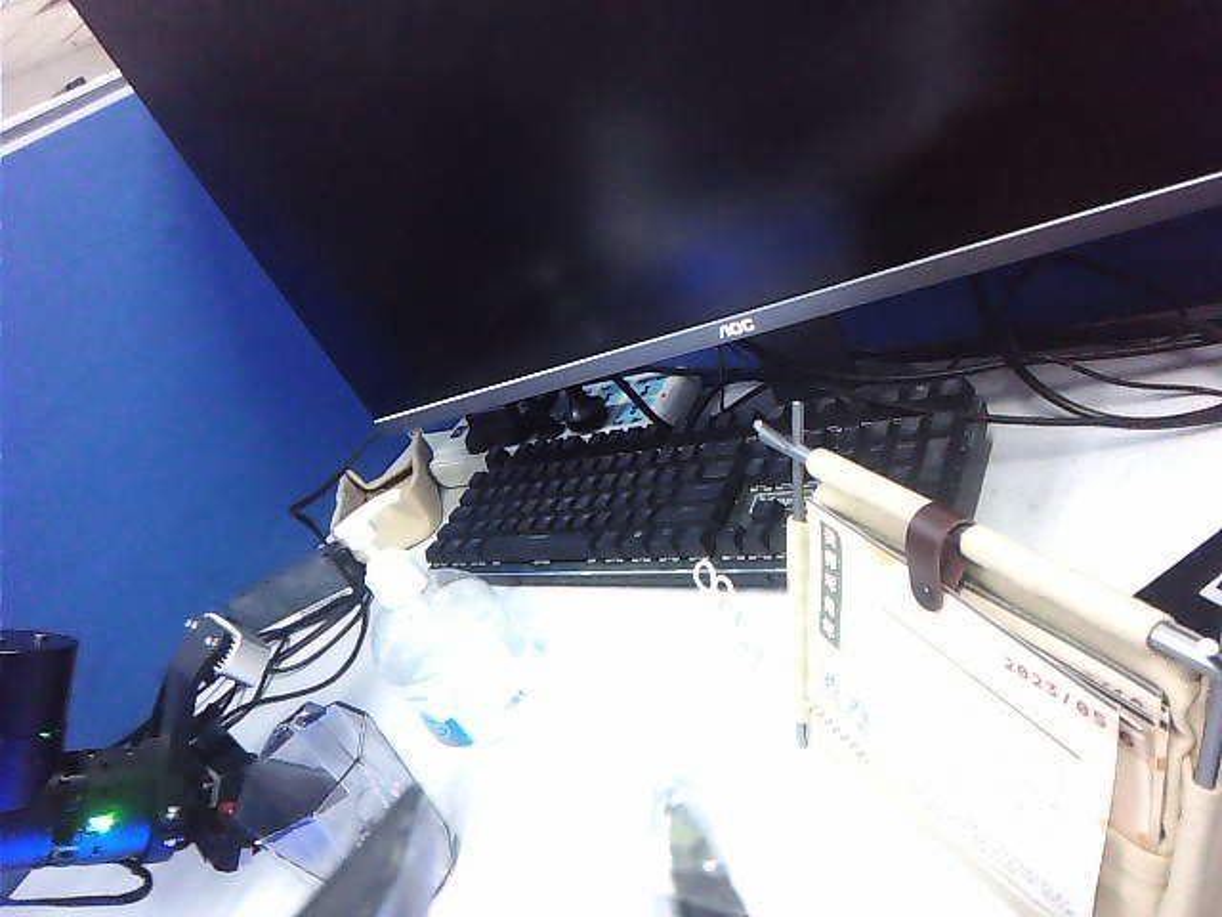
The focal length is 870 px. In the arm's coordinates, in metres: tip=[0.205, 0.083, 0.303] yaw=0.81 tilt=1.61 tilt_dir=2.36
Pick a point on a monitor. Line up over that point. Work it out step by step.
Monitor: at (631, 174)
Where the gripper would land: below the image
Offset right in the image ≈ -0.003 m
Offset up in the image ≈ 0.440 m
Image right, in the arm's axes = (cos(yaw), sin(yaw)) = (cos(0.81), sin(0.81)) = (0.689, 0.724)
Image up, in the arm's axes = (-sin(yaw), cos(yaw)) = (-0.724, 0.689)
Move = offset right · image right + offset up · image up = -0.003 · (0.689, 0.724) + 0.440 · (-0.724, 0.689) = (-0.321, 0.301) m
Goal = tip + move = (0.205, 0.083) + (-0.321, 0.301) = (-0.116, 0.384) m
Distance to move = √((-0.321)² + 0.301²) = 0.440 m
Lined up to begin with (within 0.02 m)? 0.440 ≥ 0.02, so no
